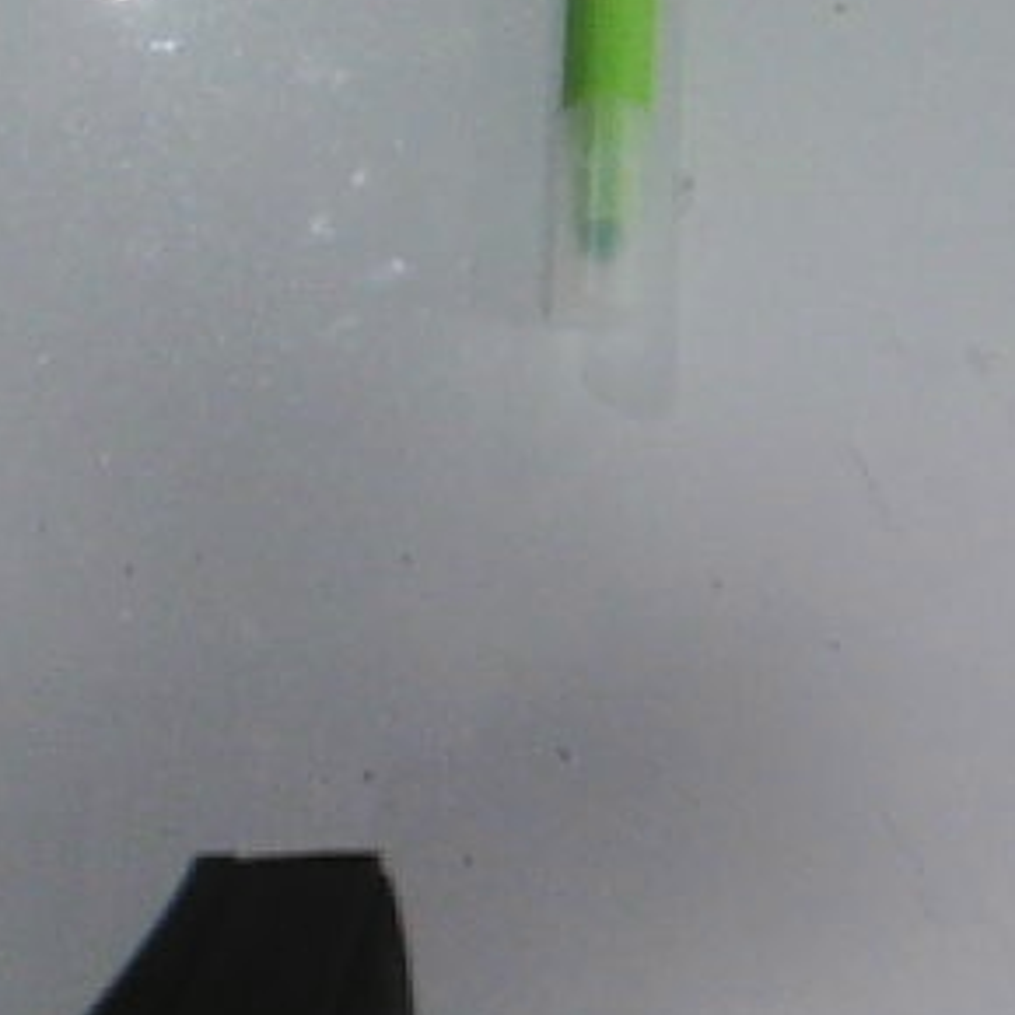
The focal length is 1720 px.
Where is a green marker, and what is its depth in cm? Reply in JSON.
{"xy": [603, 225], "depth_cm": 30.0}
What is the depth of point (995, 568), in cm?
29.0
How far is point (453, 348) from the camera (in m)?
0.294
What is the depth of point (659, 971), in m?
0.273
